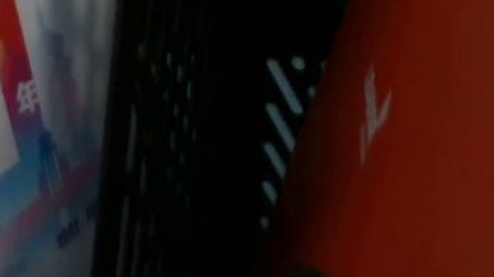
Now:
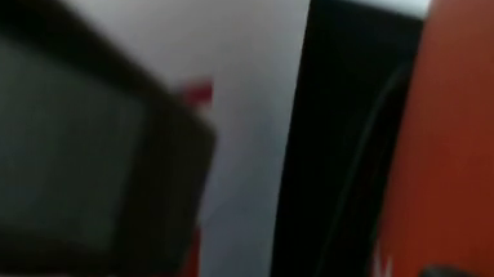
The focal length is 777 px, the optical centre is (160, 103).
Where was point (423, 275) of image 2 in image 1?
on the gripper
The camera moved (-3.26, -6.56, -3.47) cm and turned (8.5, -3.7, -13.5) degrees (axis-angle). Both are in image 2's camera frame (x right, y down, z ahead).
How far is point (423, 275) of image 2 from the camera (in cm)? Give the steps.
Match in image 1: it moves with the camera, so can't triangulate
Depth ≈ 11.1 cm
